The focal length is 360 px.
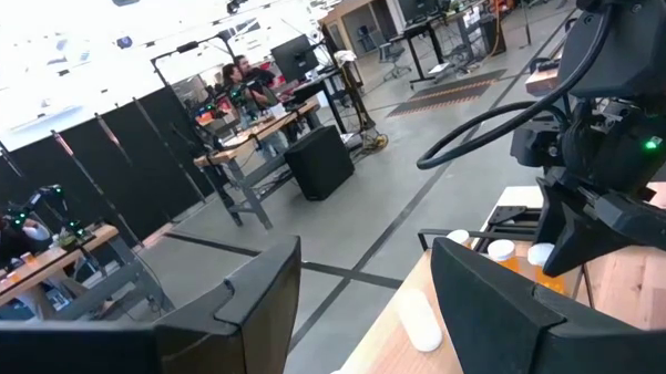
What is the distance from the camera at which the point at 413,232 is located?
7.787 feet

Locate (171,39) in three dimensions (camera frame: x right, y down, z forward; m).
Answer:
(-2.120, -1.940, 4.744)

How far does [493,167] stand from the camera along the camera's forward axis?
8.740ft

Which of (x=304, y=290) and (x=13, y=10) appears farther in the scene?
(x=13, y=10)

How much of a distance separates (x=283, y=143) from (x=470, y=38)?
3665 millimetres

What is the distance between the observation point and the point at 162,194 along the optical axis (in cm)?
440.5

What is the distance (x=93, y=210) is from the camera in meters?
3.92

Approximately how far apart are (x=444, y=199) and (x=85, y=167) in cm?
376.0

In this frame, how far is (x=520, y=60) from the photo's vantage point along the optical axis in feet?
15.33

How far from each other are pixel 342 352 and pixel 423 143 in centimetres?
247.5

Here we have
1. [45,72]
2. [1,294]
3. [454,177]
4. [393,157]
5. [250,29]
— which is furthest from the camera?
[250,29]

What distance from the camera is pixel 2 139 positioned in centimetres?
371.4

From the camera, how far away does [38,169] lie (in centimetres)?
367.5

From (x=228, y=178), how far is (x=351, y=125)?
6.350ft

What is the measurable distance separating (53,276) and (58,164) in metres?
2.06

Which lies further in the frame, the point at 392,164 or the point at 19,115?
the point at 19,115

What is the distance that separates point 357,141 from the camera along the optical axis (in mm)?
4337

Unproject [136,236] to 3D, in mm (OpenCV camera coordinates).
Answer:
(-2284, 575, 4196)

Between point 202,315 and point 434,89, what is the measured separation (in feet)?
18.46

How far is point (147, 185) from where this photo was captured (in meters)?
4.29

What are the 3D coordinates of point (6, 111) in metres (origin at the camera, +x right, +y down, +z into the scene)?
(-3.367, -0.782, 3.742)

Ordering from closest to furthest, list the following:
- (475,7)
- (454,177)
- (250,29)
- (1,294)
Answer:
(1,294)
(454,177)
(250,29)
(475,7)
